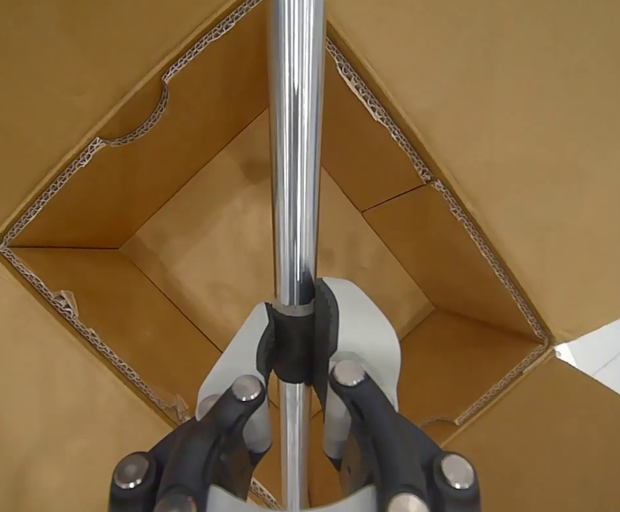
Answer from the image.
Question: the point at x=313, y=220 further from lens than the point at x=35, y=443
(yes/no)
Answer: no

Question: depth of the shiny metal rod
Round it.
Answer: 10 centimetres

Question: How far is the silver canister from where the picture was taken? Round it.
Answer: can't see any silver canister

